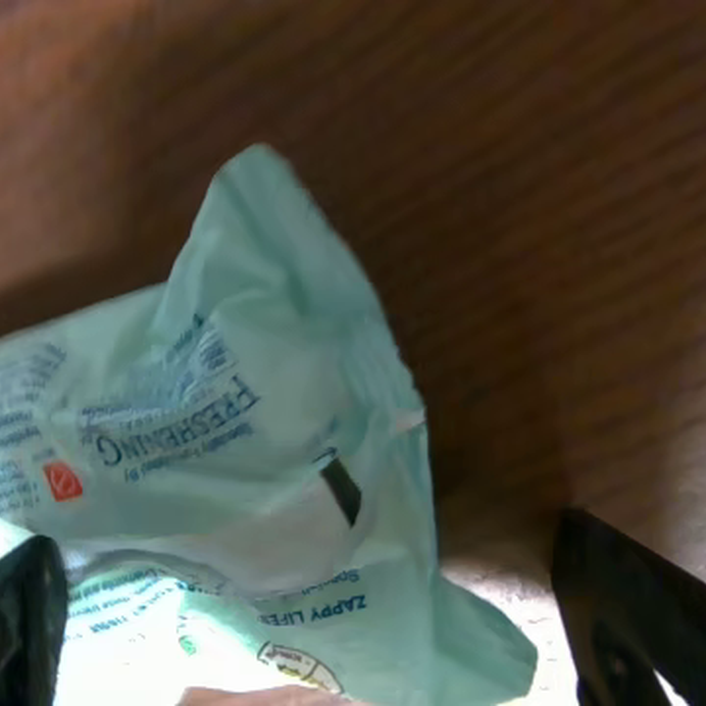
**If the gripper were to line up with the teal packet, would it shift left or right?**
In the photo, the teal packet is found to the left of the gripper.

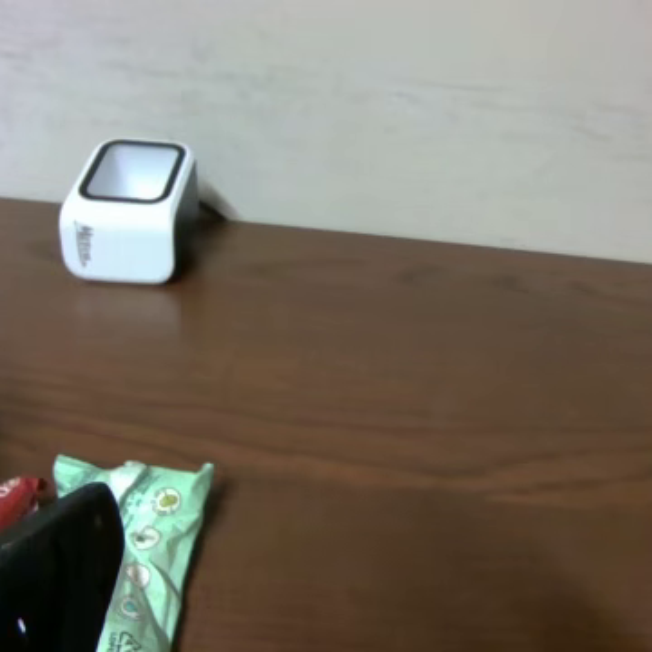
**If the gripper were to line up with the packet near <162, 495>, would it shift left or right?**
In the photo, the packet near <162, 495> is found to the left of the gripper.

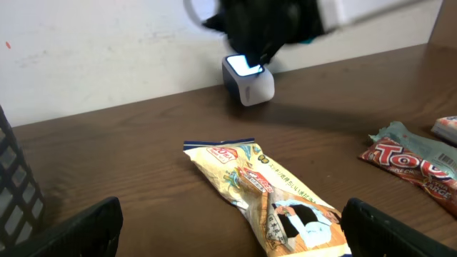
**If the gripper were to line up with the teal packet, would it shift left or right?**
In the photo, the teal packet is found to the right of the gripper.

